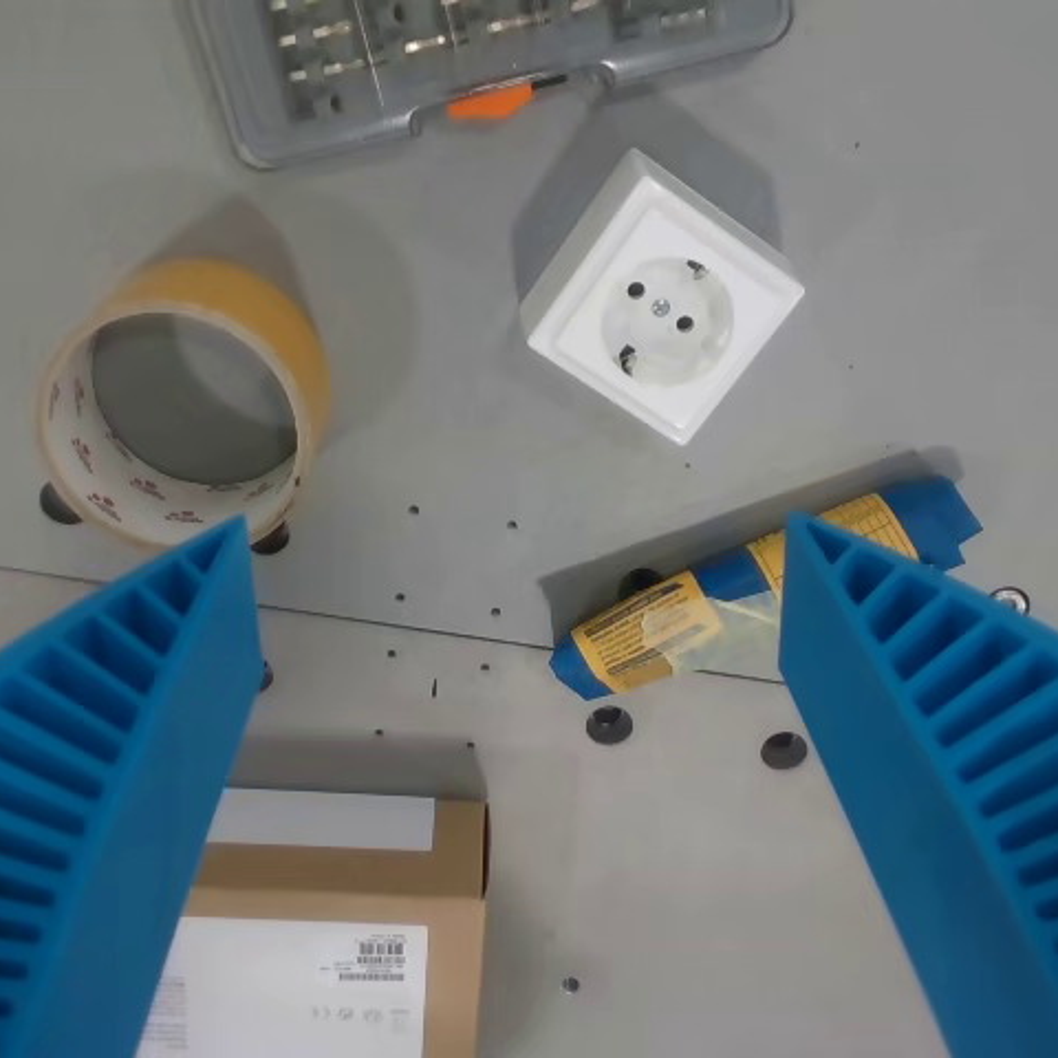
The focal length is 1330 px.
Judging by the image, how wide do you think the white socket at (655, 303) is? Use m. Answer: 0.070 metres
